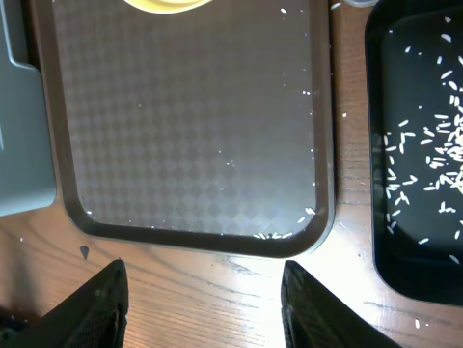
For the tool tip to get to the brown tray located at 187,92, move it 1.3 cm to the left, 2.0 cm up and 21.6 cm forward.
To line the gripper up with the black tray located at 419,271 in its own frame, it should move 15.2 cm to the right and 8.1 cm down.
